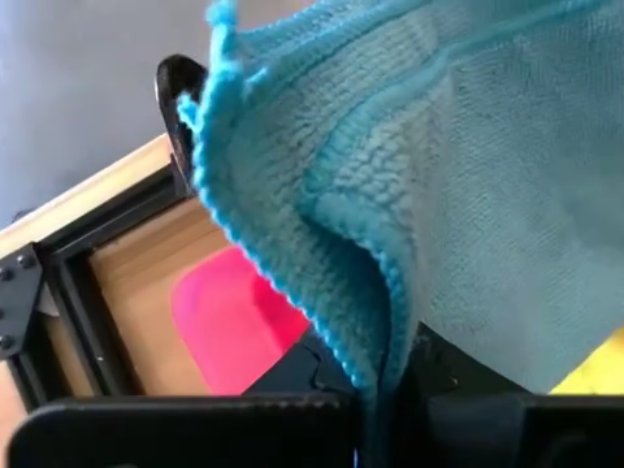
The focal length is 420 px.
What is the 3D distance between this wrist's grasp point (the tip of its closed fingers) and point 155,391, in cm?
22.1

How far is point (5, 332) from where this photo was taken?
276mm

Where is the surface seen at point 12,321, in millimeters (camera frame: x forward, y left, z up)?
(274, 192, -56)

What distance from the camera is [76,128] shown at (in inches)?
11.34

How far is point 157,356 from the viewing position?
0.905ft

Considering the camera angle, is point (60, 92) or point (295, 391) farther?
point (60, 92)

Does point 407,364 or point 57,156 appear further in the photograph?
point 57,156

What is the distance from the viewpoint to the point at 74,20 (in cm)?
29.1

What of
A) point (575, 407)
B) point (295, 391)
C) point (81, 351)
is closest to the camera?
point (575, 407)

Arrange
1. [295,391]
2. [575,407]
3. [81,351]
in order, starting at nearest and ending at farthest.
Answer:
[575,407] → [295,391] → [81,351]

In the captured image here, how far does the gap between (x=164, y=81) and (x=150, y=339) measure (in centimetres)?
16.1

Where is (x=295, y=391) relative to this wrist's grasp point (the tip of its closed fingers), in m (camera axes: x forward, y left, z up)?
(-0.050, 0.016, -0.002)

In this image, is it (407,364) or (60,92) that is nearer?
(407,364)

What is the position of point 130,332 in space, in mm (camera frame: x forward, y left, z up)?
(280, 119, -65)

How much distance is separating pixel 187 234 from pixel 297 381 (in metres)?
0.222

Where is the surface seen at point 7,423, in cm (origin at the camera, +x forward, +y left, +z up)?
(29.7, 21.3, -13.2)

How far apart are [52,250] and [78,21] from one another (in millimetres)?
156

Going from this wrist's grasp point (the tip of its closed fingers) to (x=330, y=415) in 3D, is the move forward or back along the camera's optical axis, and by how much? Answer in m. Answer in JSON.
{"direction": "back", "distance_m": 0.075}

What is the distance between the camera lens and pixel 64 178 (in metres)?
0.291

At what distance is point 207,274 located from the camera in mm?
221

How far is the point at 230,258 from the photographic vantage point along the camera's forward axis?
0.713ft

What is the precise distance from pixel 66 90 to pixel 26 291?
0.138 meters

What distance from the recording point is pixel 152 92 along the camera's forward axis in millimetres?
275

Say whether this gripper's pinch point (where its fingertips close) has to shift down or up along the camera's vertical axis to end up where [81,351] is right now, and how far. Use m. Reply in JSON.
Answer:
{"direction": "down", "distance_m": 0.054}

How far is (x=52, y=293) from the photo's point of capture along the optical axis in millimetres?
270

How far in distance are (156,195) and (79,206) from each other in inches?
2.22

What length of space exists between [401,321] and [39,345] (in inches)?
11.25
